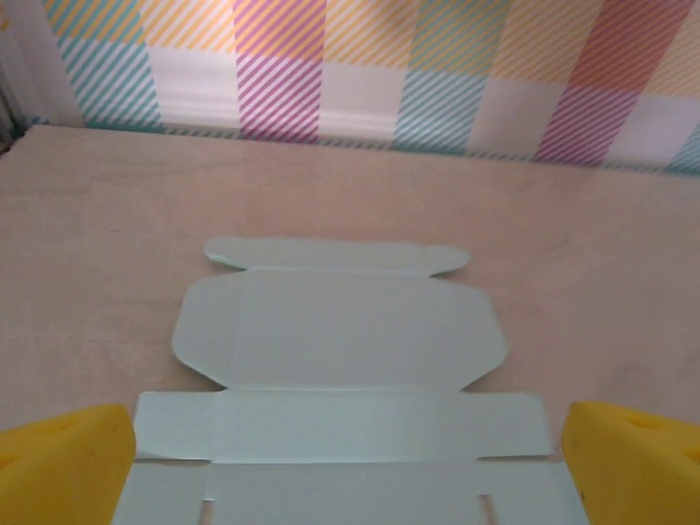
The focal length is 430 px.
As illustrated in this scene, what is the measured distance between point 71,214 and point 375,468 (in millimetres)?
312

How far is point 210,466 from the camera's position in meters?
0.228

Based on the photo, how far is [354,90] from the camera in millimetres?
458

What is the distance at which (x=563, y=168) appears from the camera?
1.601 feet

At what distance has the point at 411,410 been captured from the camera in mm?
262

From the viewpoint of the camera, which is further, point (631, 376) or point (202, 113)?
point (202, 113)

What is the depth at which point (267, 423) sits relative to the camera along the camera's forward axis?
24.7 cm

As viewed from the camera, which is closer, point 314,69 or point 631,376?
point 631,376

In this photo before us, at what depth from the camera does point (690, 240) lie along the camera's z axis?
1.363 feet

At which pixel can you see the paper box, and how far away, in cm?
(340, 350), 28.7 cm

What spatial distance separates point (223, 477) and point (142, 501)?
0.040 metres

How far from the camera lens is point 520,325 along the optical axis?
319mm

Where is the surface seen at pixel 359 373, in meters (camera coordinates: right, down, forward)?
(0.010, 0.070, 0.276)

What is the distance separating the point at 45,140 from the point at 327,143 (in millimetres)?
290

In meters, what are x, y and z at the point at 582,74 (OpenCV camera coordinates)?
(0.254, -0.201, 0.452)

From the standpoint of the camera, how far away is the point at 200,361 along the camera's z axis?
0.887 ft

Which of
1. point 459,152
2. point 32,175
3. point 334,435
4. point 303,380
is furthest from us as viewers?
point 459,152

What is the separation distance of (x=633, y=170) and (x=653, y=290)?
244 millimetres
